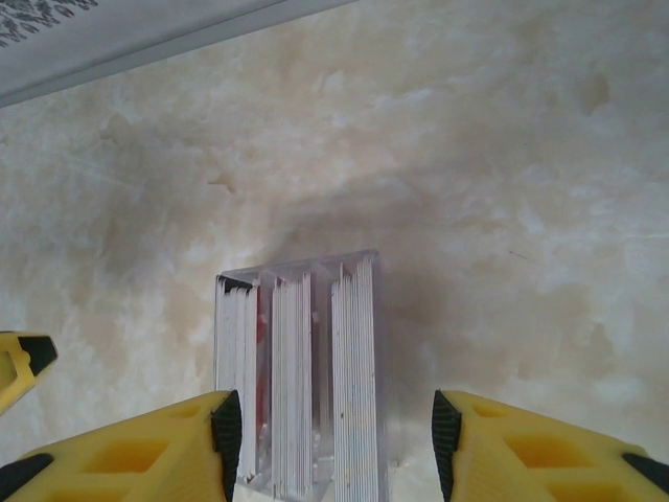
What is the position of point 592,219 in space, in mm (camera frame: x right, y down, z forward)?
(114, -16, 180)

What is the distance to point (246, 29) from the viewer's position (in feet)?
0.996

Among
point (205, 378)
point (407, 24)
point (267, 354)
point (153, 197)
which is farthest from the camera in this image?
point (153, 197)

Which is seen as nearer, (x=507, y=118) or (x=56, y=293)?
(x=507, y=118)

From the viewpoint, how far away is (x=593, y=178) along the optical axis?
0.598 ft

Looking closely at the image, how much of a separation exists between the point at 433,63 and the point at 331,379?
17.7 cm

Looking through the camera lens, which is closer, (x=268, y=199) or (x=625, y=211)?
(x=625, y=211)

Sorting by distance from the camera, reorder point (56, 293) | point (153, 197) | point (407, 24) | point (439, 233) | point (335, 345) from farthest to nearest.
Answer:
point (56, 293)
point (153, 197)
point (407, 24)
point (439, 233)
point (335, 345)

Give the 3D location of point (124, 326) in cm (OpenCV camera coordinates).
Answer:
(-16.6, 5.6, 32.4)

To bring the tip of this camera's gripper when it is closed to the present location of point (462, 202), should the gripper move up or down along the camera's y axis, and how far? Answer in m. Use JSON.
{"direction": "up", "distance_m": 0.062}

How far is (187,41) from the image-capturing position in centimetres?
33.5

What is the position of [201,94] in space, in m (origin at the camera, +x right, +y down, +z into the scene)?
(-0.104, -0.125, 0.318)

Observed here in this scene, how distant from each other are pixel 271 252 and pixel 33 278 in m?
0.292

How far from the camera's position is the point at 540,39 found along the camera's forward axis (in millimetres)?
201

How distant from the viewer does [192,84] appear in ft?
1.064

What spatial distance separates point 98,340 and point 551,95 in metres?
0.363

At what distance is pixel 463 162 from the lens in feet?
0.694

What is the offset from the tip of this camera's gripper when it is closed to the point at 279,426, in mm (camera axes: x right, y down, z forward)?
(-24, 38, 82)

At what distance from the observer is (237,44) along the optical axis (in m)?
0.306

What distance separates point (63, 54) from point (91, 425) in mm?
368

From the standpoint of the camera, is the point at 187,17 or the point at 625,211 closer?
the point at 625,211

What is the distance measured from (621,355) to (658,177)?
76 mm

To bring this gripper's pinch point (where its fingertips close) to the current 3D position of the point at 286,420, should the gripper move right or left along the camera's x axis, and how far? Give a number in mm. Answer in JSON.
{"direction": "left", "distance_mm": 21}

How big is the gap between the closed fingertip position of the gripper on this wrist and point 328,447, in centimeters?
7.9

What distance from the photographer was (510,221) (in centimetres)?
19.7

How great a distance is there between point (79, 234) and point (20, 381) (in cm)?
18.6

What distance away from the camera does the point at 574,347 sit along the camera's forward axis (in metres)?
0.177
